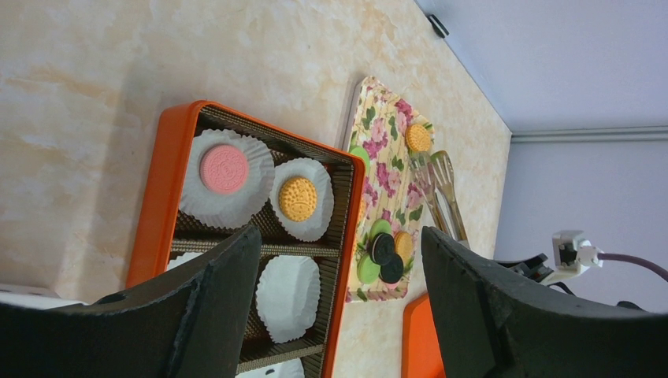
**Which side of the photo is the paper liner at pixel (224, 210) not on, left or right?**
right

**If the camera were rotated 180 degrees about its viewing axis, would the paper liner appear to the right of the gripper?**
yes

